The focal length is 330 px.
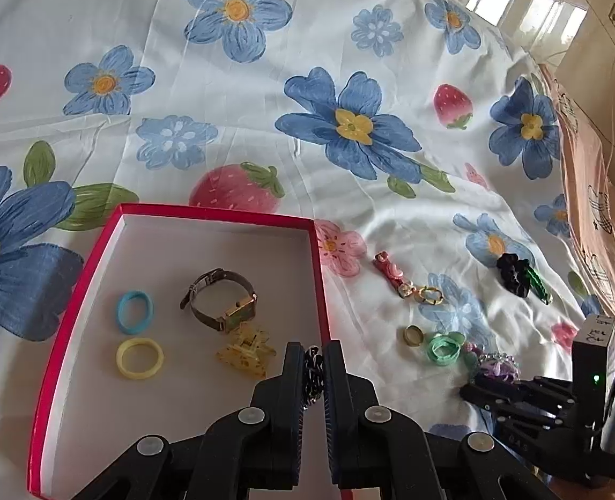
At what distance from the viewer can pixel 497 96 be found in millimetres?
663

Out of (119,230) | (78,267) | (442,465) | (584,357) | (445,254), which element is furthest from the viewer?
(445,254)

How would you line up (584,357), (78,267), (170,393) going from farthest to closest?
(78,267)
(170,393)
(584,357)

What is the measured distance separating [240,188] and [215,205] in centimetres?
4.2

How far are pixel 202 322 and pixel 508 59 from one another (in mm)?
941

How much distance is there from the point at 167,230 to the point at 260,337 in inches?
6.42

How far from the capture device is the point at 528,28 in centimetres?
120.0

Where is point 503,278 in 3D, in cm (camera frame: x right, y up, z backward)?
(28.0, -3.7, -41.2)

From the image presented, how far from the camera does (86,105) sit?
1.222 feet

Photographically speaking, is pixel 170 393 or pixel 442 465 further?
pixel 170 393

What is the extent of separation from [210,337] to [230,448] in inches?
7.97

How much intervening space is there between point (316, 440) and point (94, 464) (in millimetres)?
166

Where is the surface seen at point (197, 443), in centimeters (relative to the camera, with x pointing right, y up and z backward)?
(-2.9, -5.0, -7.2)

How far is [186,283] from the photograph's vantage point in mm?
287

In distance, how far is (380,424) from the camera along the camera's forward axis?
73 millimetres

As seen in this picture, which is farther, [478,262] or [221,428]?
[478,262]

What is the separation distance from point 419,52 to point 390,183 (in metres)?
0.331

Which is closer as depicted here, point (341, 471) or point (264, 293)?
point (341, 471)

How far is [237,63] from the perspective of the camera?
466mm

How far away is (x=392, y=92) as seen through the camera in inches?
23.89

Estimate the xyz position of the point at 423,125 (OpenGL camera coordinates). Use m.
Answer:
(0.251, 0.272, -0.653)

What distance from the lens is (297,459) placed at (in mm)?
66

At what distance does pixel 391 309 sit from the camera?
0.330 meters
